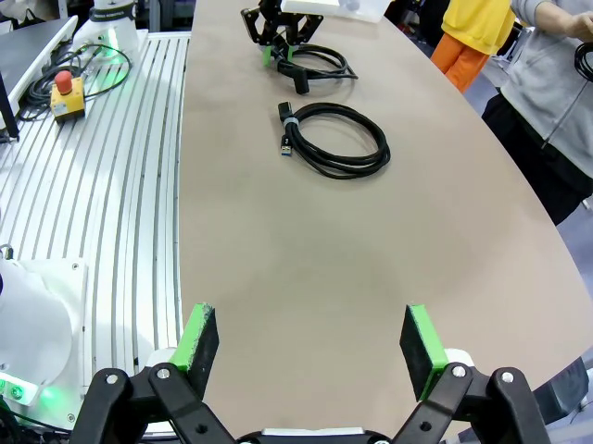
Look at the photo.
is the surface at [26, 126] nearer to camera compared to the surface at [394, 382]
Write 1 for yes and 0 for no. -> 0
depth from camera for the surface at [548, 106]
I need it in inches. Digits only. -> 22.2
For the surface at [49, 225] and the surface at [48, 154], which is farther from the camera? -> surface at [48, 154]
Along the optical axis, what's the offset from the surface at [175, 316] to the surface at [384, 55]? I need it in inches. Digits only. -> 10.9
